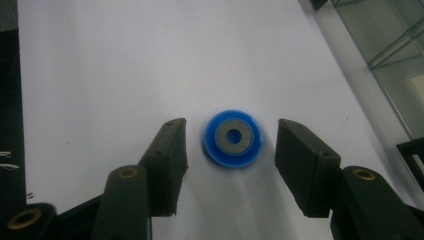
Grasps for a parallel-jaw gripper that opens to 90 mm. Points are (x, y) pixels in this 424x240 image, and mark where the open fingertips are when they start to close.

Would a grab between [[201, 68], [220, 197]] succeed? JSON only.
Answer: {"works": false, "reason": "slips"}

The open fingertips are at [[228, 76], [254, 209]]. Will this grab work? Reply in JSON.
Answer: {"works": true}

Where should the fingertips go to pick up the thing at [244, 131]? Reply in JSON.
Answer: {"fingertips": [[231, 83], [236, 202]]}

